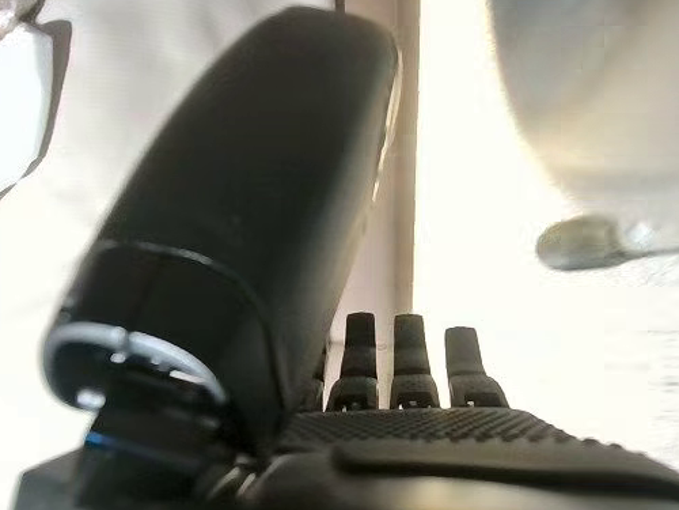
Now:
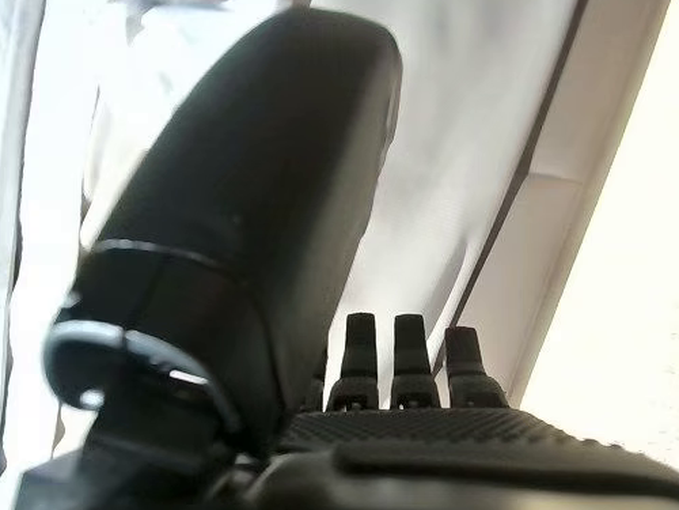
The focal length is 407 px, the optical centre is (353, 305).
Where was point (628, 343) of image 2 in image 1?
[493, 266]
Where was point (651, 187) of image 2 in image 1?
[469, 127]
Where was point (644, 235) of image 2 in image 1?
[477, 171]
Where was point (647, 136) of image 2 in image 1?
[453, 84]
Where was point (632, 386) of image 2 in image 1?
[508, 302]
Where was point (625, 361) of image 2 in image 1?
[496, 282]
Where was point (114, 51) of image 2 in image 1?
out of view
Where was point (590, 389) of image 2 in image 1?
[477, 316]
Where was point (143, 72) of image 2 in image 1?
out of view
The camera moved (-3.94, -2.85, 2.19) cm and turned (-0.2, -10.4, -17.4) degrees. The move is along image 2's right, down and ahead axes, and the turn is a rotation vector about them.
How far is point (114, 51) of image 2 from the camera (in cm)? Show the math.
In image 1: out of view, so can't triangulate
Depth by eye ≈ 38.9 cm
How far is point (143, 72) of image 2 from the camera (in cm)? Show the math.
In image 1: out of view, so can't triangulate
Depth by eye ≈ 38.9 cm
